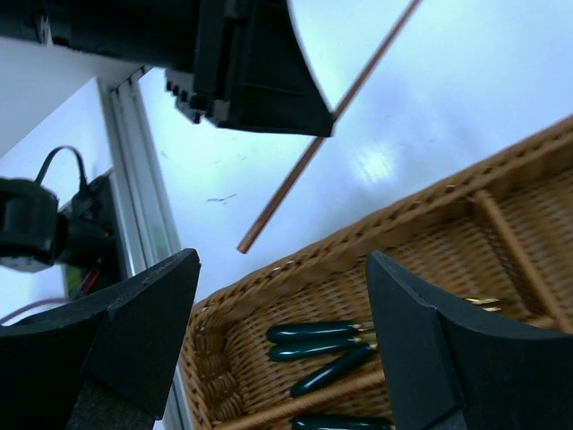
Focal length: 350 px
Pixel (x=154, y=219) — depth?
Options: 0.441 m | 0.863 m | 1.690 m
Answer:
0.441 m
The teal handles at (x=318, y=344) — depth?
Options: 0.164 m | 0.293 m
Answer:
0.293 m
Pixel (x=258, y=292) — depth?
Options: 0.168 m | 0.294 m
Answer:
0.294 m
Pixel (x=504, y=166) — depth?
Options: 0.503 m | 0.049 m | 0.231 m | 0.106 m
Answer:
0.231 m
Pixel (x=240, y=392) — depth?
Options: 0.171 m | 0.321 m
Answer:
0.321 m
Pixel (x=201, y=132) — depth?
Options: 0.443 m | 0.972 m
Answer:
0.443 m
